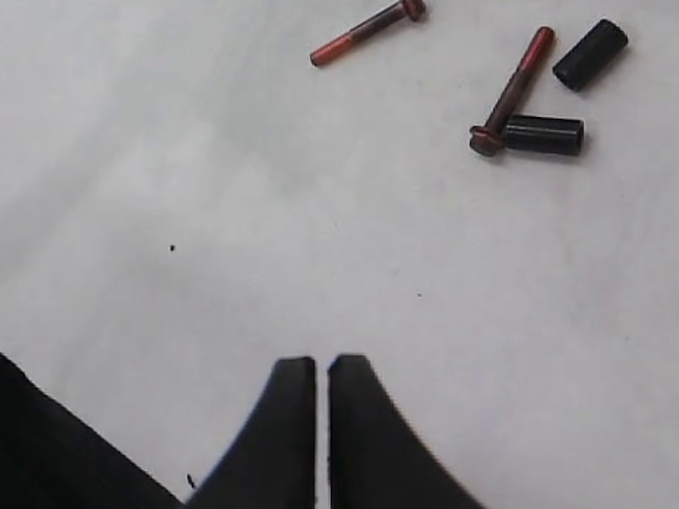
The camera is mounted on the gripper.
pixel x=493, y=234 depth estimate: 37 cm
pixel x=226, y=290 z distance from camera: 43 cm
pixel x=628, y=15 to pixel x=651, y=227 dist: 11 cm
